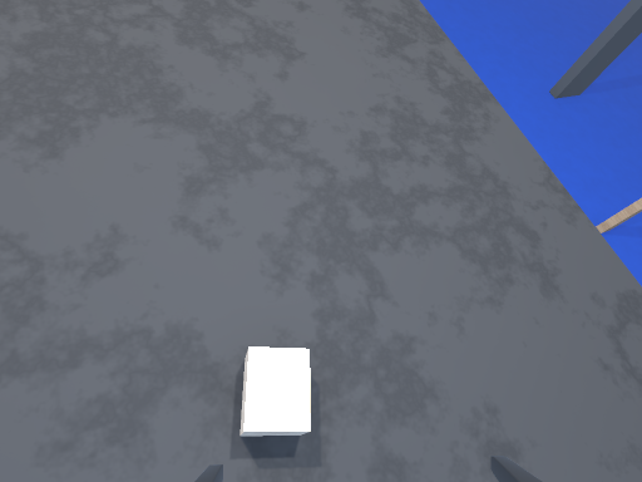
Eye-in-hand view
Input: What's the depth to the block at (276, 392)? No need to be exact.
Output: roughly 21cm
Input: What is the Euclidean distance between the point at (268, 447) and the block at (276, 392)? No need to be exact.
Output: roughly 4cm
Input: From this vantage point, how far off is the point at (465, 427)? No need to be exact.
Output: roughly 25cm
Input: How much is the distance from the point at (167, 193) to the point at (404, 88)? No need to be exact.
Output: roughly 26cm
